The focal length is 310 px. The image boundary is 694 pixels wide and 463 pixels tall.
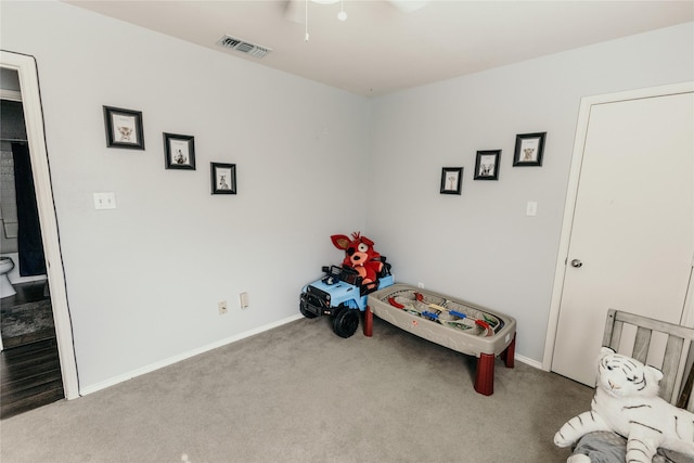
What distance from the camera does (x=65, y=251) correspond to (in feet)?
6.25

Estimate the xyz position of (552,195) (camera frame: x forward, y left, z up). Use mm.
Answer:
(2295, -1520, 265)

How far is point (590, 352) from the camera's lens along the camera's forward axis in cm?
222

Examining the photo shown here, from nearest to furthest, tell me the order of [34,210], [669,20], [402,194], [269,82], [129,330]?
1. [669,20]
2. [129,330]
3. [269,82]
4. [402,194]
5. [34,210]

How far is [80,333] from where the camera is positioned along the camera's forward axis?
2.02 metres

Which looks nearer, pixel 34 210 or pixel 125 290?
pixel 125 290

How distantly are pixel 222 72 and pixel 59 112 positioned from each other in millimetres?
1075

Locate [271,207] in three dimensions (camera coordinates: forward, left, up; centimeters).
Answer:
(285, 69, 22)

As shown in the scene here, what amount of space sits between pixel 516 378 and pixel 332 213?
220 centimetres

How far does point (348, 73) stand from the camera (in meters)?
2.70

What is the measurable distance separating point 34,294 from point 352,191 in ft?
13.3

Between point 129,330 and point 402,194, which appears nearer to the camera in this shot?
point 129,330

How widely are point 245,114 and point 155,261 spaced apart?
1352mm

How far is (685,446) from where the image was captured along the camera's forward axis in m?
1.27

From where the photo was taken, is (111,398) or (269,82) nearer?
(111,398)

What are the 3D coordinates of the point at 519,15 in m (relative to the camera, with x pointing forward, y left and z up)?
(1.72, -0.96, 1.20)

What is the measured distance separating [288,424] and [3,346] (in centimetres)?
267

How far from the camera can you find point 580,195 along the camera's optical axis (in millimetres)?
2178

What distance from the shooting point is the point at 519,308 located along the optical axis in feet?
8.32

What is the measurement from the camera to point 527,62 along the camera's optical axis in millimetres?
2322

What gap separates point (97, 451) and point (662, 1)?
371 centimetres

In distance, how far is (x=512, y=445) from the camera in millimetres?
1730

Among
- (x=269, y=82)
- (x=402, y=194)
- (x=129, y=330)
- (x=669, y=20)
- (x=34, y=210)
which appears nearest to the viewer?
(x=669, y=20)
